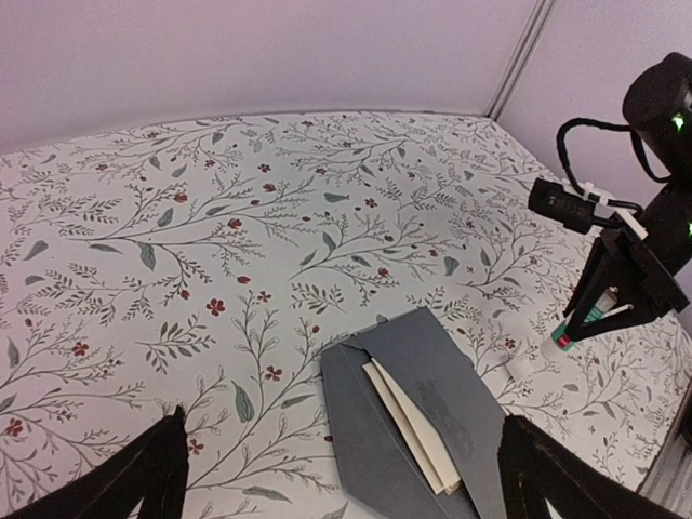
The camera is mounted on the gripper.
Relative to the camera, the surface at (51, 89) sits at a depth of 0.358 m.
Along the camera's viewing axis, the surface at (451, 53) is 0.652 m out.
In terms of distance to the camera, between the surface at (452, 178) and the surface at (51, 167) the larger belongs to the surface at (452, 178).
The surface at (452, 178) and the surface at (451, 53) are 0.310 m apart.
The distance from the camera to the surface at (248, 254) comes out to 0.357 m.
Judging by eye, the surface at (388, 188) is 0.489 m from the camera.
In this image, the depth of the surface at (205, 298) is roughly 0.313 m.
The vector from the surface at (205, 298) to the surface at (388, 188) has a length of 0.285 m.
